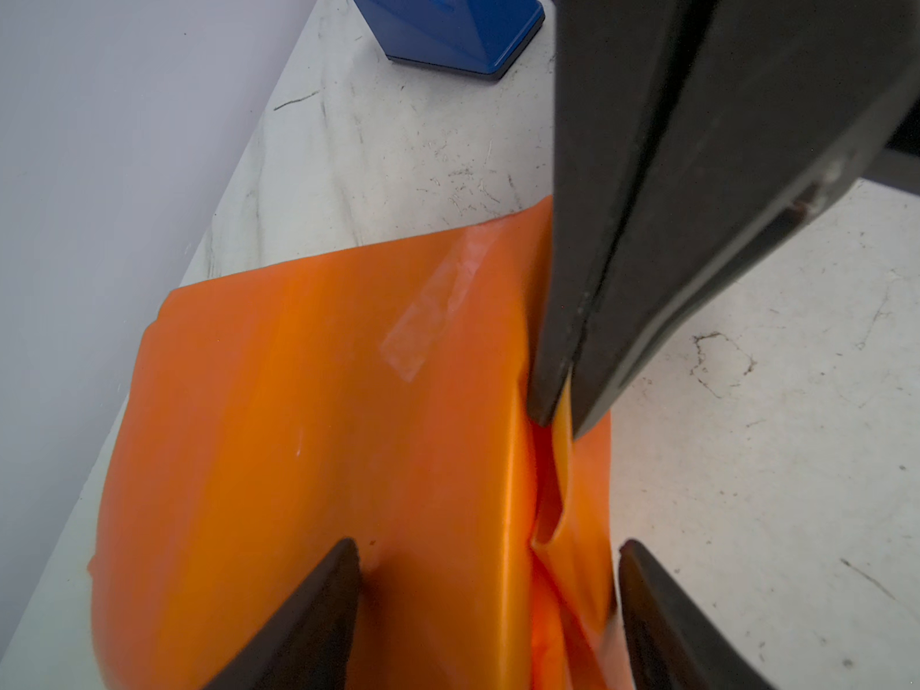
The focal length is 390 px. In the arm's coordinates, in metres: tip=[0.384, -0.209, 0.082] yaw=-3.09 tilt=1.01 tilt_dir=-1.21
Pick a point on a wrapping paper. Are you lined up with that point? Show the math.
Wrapping paper: at (308, 450)
Spot straight below the gripper: (494, 564)
Gap right in the picture ≈ -0.059 m
Gap up in the picture ≈ 0.030 m
Picture right, in the arm's axes = (cos(yaw), sin(yaw)) = (cos(-3.09), sin(-3.09)) = (-0.999, -0.052)
Picture up, in the arm's axes = (-sin(yaw), cos(yaw)) = (0.052, -0.999)
Move = gap right × picture right + gap up × picture up = -0.059 × (-0.999, -0.052) + 0.030 × (0.052, -0.999) = (0.061, -0.027) m
Goal = tip + move = (0.384, -0.209) + (0.061, -0.027) = (0.445, -0.236) m
Length of the move = √(0.061² + (-0.027)²) = 0.067 m
Lined up (within 0.02 m)? 0.067 ≥ 0.02, so no
